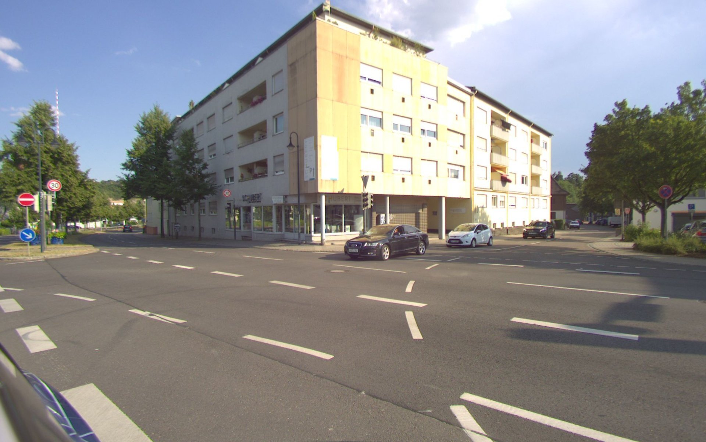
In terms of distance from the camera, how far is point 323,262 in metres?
14.0

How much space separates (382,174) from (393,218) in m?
4.66

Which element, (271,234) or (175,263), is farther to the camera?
(271,234)

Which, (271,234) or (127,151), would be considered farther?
(127,151)

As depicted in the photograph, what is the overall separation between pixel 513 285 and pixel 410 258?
704 centimetres

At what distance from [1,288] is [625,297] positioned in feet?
45.4

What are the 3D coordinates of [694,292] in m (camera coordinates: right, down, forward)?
(7.05, 1.43, 7.44)

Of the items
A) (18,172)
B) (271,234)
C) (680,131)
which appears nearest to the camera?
(680,131)

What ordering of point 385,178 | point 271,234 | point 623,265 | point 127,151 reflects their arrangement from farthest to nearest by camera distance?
point 127,151 > point 271,234 > point 385,178 > point 623,265

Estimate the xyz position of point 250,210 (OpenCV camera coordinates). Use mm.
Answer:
(-8184, -738, 30912)

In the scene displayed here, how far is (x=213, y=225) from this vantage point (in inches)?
1423

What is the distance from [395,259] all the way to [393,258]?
492 mm

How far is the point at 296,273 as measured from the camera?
10.6 meters

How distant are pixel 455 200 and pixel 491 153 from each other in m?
6.50

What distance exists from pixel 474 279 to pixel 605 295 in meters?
2.78

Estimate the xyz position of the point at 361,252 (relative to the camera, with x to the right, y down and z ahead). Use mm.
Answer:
(570, 1248, 14657)

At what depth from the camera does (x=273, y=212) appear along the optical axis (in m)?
26.2

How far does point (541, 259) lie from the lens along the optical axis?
46.5 ft

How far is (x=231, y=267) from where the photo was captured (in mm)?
12854

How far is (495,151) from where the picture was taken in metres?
38.3

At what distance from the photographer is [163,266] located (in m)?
13.3

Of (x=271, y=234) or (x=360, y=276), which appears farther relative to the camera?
(x=271, y=234)

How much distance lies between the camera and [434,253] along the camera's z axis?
17.3 metres
